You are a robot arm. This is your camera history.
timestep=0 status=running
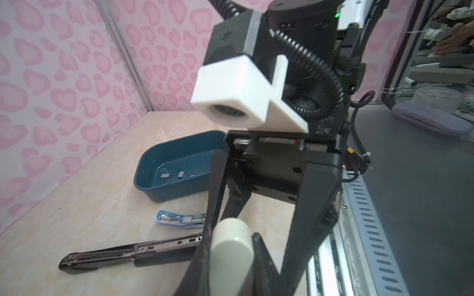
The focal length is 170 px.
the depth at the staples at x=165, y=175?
Approximately 18 inches.
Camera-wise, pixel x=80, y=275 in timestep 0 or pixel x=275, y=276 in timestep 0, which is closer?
Pretty sure it's pixel x=275, y=276 in timestep 0.
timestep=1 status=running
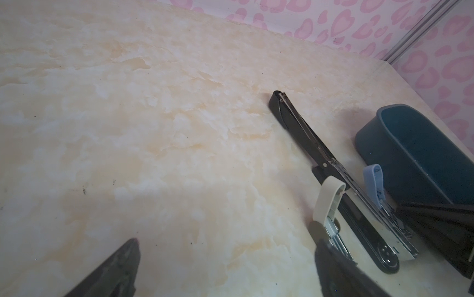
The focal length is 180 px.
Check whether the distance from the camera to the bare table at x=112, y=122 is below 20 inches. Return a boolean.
true
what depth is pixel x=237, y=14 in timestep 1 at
20 inches, roughly.
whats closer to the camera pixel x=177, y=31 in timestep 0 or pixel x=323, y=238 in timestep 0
Pretty sure it's pixel x=323, y=238 in timestep 0.
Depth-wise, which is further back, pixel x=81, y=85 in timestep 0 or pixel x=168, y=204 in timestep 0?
Looks like pixel x=81, y=85 in timestep 0.
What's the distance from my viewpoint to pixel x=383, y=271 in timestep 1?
Its depth is about 10 inches.
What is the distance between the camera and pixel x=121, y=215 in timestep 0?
I'd say 16 inches.
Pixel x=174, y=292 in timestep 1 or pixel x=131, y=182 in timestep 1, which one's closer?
Going with pixel x=174, y=292 in timestep 1.
